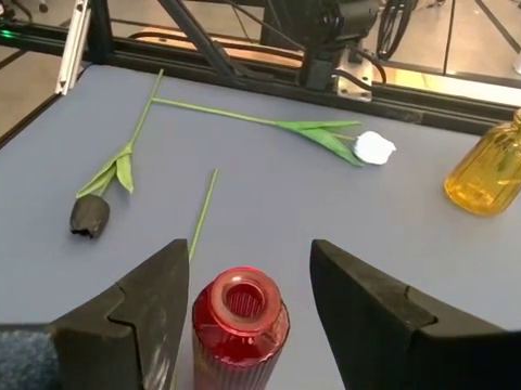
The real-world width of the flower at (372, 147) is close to 43 mm.
